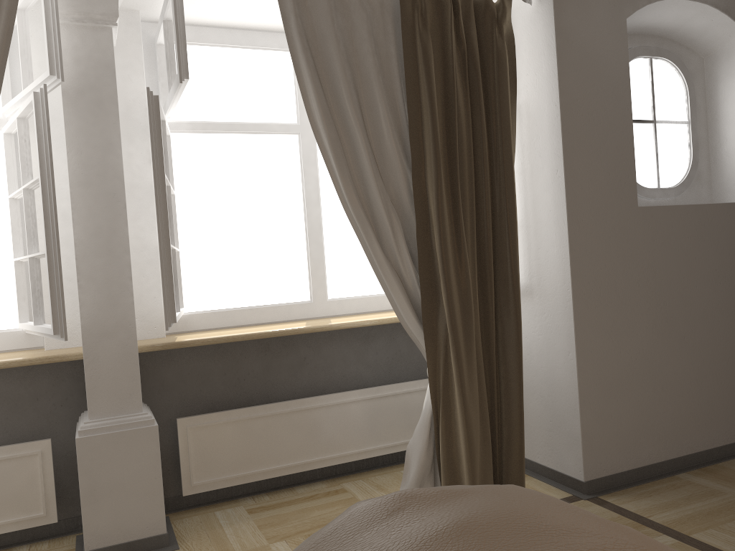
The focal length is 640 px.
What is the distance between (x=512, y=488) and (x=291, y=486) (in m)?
2.78

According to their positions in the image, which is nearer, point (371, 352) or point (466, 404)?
point (466, 404)

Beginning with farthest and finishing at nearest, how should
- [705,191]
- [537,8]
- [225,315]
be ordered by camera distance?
[705,191] > [225,315] > [537,8]

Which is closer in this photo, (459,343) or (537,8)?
(459,343)

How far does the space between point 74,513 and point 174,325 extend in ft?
3.01

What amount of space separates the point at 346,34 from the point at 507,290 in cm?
125

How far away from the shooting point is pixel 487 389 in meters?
2.77

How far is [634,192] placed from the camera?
2896 mm

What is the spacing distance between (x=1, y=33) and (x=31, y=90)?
411 millimetres

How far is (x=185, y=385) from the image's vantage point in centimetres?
297

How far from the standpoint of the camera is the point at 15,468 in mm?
2596

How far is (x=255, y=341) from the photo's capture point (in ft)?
10.2

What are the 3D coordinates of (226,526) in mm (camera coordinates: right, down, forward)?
(-600, 1070, 2708)

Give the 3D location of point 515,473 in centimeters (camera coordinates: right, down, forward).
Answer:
(62, 84, 269)

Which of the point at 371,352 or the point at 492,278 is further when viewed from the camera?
the point at 371,352

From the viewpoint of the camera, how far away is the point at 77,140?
2.47m

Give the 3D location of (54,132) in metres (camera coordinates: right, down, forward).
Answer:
(-1.36, -0.62, 2.76)

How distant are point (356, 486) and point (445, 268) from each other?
1246 mm

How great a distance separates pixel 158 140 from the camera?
241 cm

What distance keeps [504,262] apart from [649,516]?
1.16 meters

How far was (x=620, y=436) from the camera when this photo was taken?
285 cm

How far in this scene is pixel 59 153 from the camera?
277cm

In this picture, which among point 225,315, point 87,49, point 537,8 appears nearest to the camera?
point 87,49
